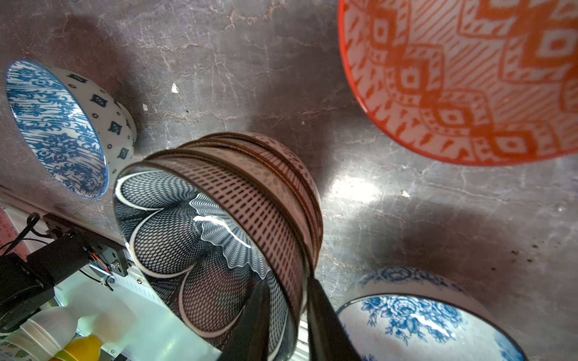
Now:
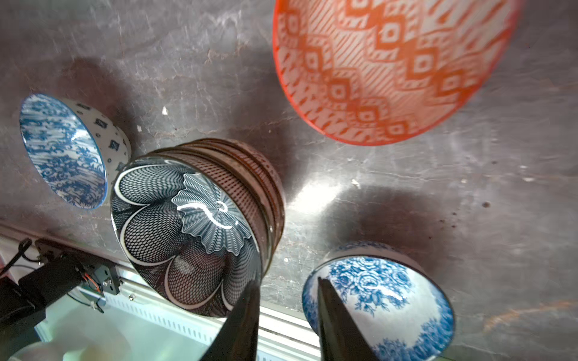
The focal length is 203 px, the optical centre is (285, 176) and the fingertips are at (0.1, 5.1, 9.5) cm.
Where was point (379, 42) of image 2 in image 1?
[484, 7]
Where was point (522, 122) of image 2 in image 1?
out of view
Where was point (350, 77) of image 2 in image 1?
[429, 58]
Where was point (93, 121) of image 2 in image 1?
[89, 98]
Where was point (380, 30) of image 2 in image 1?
out of view
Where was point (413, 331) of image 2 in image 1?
out of view
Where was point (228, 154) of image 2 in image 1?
[256, 159]
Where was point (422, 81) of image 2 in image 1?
[553, 72]
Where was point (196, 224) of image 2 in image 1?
[217, 231]
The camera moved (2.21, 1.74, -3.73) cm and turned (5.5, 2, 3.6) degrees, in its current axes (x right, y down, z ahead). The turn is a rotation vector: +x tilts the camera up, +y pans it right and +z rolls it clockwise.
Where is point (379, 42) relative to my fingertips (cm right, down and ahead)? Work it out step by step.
Same point in image 1: (484, 7)
Lens distortion: small
With the camera's turn undone = (484, 7) rotated by (-5.5, -2, -3.6) degrees = (448, 32)
Shift in x = 448 - 379 = 69 px
Pixels from centre = 448 - 285 = 163 px
Depth = (focal length · move right - pixels from centre · move ahead) / shift = (203 · 2.21 - 163 · (-3.73)) / 69 = (448.63 - (-607.99)) / 69 = 1056.62 / 69 = 15.3 cm
Right of the camera ≈ 7.1 cm
Down from the camera ≈ -9.4 cm
Offset = (right, down, depth) - fingertips = (7.1, -9.4, 15.3) - (0.1, 5.1, 9.5) = (7.0, -14.5, 5.8) cm
Is that point where the fingertips would close? no
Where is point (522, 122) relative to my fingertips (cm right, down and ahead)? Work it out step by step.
Same point in image 1: out of view, so can't triangulate
Estimated depth ≈ 14.8 cm
Right of the camera ≈ 17.4 cm
Down from the camera ≈ -3.7 cm
Offset = (right, down, depth) - fingertips = (17.4, -3.7, 14.8) - (0.1, 5.1, 9.5) = (17.3, -8.8, 5.3) cm
Is that point where the fingertips would close? no
